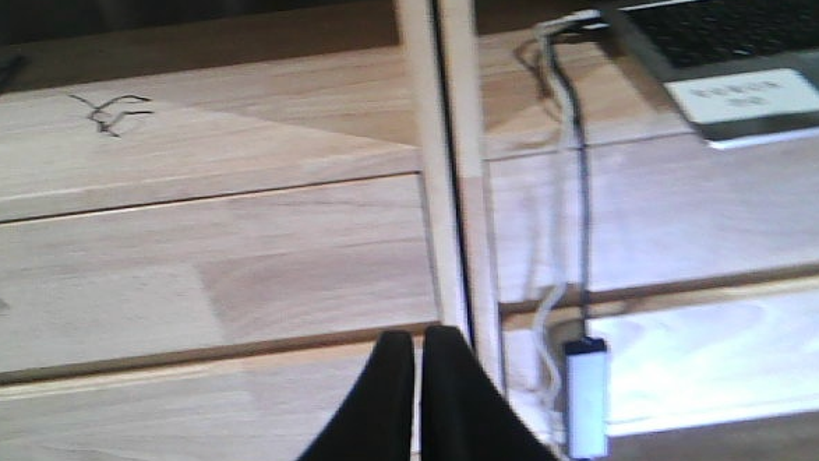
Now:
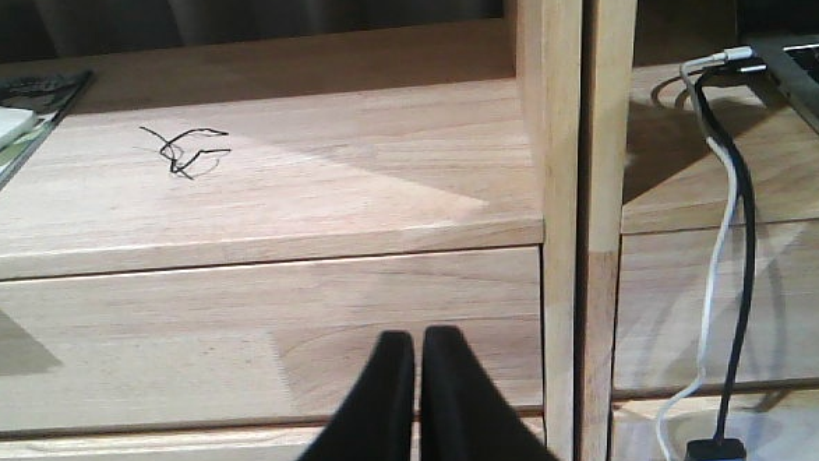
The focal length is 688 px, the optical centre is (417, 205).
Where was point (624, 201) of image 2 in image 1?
[485, 133]
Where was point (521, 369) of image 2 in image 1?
[417, 287]
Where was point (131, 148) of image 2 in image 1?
[64, 116]
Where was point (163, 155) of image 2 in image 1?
[93, 120]
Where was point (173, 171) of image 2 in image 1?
[102, 131]
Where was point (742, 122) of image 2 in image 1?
[585, 69]
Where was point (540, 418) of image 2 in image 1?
hidden
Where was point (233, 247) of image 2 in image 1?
[157, 188]
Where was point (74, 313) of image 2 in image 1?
[17, 257]
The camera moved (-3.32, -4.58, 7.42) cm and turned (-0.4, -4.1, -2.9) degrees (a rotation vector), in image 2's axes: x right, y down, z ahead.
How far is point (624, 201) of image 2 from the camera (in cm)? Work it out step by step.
Match in image 1: (485, 133)
Lens distortion: small
Corrected for the turn = (485, 133) rotated by (0.4, 4.1, 2.9) degrees = (539, 132)
Disparity in x = 539 - 624 = -85 px
Pixels from centre = 539 - 417 = 122 px
Depth = (focal length * move right - pixels from centre * move ahead) / disparity = (688 * (-3.32) - 122 * 7.42) / (-85) = (-2284.16 - 905.24) / (-85) = -3189.4 / (-85) = 37.5 cm
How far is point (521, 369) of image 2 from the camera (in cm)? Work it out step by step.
Match in image 1: (417, 287)
Lens distortion: small
Corrected for the turn = (417, 287) rotated by (0.4, 4.1, 2.9) degrees = (462, 283)
Disparity in y = 283 - 369 = -86 px
Pixels from centre = 283 - 205 = 78 px
Depth = (focal length * move down - pixels from centre * move ahead) / disparity = (688 * (-4.58) - 78 * 7.42) / (-86) = (-3151.04 - 578.76) / (-86) = -3729.8 / (-86) = 43.4 cm
